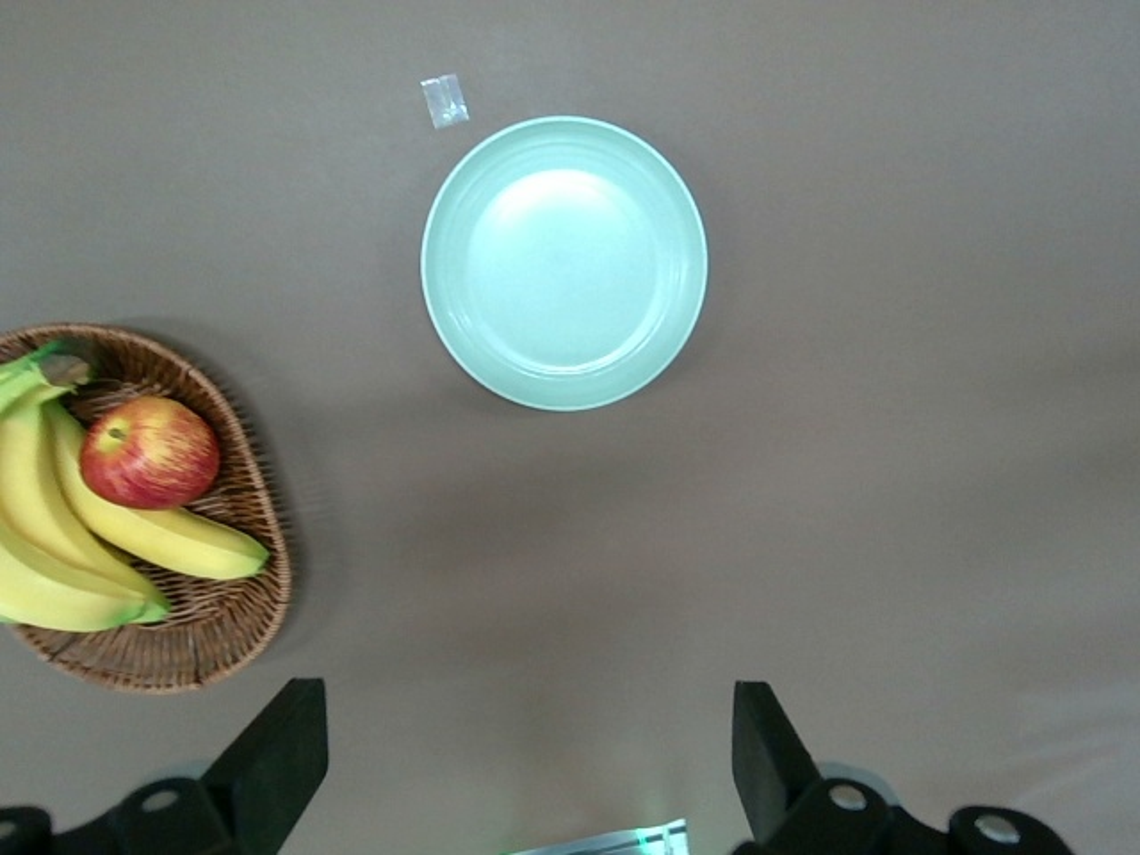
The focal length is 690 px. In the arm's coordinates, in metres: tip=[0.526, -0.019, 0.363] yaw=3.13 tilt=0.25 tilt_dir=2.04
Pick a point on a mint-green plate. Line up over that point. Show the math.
Mint-green plate: at (563, 266)
Spot straight below the gripper: (504, 376)
Offset right in the image ≈ 0.046 m
Offset up in the image ≈ 0.076 m
Image right, in the arm's axes = (cos(yaw), sin(yaw)) = (cos(3.13), sin(3.13)) = (-1.000, 0.012)
Image up, in the arm's axes = (-sin(yaw), cos(yaw)) = (-0.012, -1.000)
Move = offset right × image right + offset up × image up = 0.046 × (-1.000, 0.012) + 0.076 × (-0.012, -1.000) = (-0.047, -0.075) m
Goal = tip + move = (0.526, -0.019) + (-0.047, -0.075) = (0.479, -0.094) m
Length of the move = √((-0.047)² + (-0.075)²) = 0.089 m
Lined up already (within 0.02 m)? 0.089 ≥ 0.02, so no
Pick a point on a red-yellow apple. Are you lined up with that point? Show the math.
Red-yellow apple: at (148, 455)
Spot straight below the gripper: (504, 376)
Offset right in the image ≈ -0.226 m
Offset up in the image ≈ -0.028 m
Image right, in the arm's axes = (cos(yaw), sin(yaw)) = (cos(3.13), sin(3.13)) = (-1.000, 0.012)
Image up, in the arm's axes = (-sin(yaw), cos(yaw)) = (-0.012, -1.000)
Move = offset right × image right + offset up × image up = -0.226 × (-1.000, 0.012) + (-0.028) × (-0.012, -1.000) = (0.226, 0.025) m
Goal = tip + move = (0.526, -0.019) + (0.226, 0.025) = (0.752, 0.006) m
Length of the move = √(0.226² + 0.025²) = 0.227 m
Lined up (within 0.02 m)? 0.227 ≥ 0.02, so no
